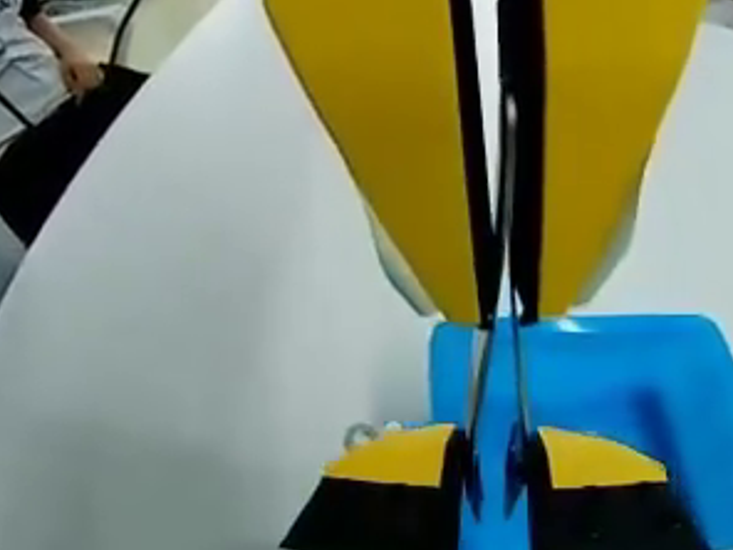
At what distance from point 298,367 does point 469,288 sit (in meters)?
0.19

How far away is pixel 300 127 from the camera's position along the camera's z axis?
37.2cm

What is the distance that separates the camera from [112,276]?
27.3cm

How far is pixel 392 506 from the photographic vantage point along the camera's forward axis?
3.13 inches

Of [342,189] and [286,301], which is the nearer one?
[286,301]

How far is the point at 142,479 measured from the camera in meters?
0.20

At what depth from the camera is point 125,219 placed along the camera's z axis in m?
0.30

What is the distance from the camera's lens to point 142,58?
6.859 feet

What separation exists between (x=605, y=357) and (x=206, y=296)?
194 mm

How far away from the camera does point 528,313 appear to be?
65 millimetres

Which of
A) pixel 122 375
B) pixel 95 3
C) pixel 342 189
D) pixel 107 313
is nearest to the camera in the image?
pixel 122 375

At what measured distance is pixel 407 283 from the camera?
64 mm

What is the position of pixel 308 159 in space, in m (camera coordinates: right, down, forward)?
(-0.041, -0.075, 0.346)

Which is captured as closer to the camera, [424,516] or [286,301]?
[424,516]

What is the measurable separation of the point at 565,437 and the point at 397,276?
56mm

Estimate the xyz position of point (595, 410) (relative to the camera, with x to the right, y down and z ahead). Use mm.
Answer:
(99, 64, 216)

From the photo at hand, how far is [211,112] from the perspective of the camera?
38.6cm

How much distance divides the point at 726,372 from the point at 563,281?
16.3 cm

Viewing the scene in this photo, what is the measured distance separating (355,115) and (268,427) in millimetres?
188

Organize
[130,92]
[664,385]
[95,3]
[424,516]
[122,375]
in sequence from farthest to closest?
[95,3]
[130,92]
[122,375]
[664,385]
[424,516]

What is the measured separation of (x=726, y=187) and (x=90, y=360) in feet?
1.45

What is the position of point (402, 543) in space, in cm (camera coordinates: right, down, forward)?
(0.3, 4.0, 7.1)

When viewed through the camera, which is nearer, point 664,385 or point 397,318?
point 664,385
